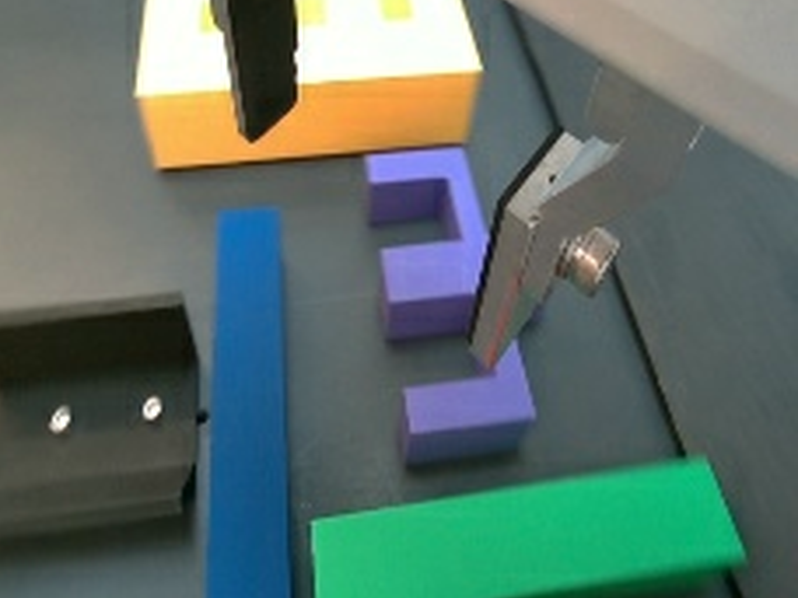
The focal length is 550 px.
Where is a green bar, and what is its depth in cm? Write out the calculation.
Pixel: (582, 540)
Edge pixels: (315, 586), (725, 514)
Size in pixels = sqrt((725 - 315)**2 + (586 - 514)**2) = 416 px
True size ~ 19.7 cm
Distance = focal length * true size / size in pixels = 550 * 19.7 / 416 = 26.0 cm
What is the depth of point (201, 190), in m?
0.392
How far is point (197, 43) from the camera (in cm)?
38.0
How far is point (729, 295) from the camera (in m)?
0.304
